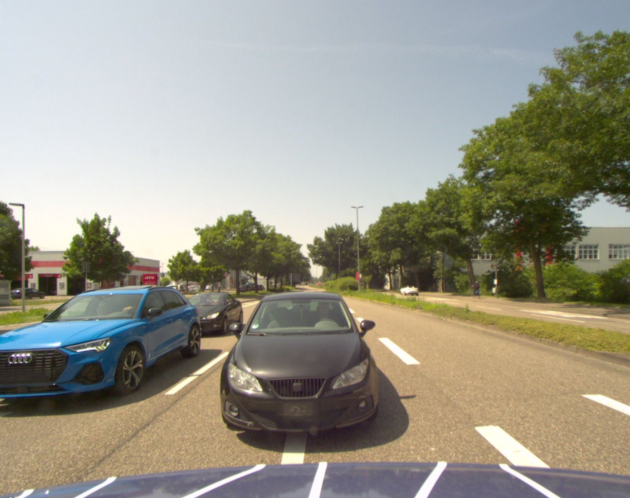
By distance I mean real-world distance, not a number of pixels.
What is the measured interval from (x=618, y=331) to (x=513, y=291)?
1242 inches

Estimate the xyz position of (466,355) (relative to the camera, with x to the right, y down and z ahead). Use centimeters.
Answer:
(333, 235, 745)

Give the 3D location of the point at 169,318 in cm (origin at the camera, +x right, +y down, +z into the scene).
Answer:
(-281, 137, 680)

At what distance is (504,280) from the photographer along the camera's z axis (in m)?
40.4

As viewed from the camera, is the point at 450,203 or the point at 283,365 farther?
the point at 450,203

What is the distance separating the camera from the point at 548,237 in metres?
26.0

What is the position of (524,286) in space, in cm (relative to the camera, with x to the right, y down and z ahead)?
(2427, 441, 3991)

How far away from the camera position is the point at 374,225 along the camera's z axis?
65.0m

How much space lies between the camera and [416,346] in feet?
28.5

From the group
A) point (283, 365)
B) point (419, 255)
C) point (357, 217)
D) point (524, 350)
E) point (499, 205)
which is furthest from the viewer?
point (419, 255)

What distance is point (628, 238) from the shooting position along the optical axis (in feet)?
227

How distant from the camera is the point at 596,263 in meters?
68.7

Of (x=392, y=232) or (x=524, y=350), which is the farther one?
(x=392, y=232)

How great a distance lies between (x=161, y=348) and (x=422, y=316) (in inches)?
492

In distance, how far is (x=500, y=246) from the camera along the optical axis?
32.1 m

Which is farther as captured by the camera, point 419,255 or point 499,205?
point 419,255

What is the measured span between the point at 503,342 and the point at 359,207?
109 feet

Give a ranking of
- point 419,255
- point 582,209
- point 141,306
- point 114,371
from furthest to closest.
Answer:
point 419,255
point 582,209
point 141,306
point 114,371

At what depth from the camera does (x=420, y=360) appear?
716 cm

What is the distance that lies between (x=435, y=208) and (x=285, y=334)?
125 ft

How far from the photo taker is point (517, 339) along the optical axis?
342 inches

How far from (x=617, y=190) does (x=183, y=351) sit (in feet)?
73.9

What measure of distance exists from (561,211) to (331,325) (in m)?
25.4
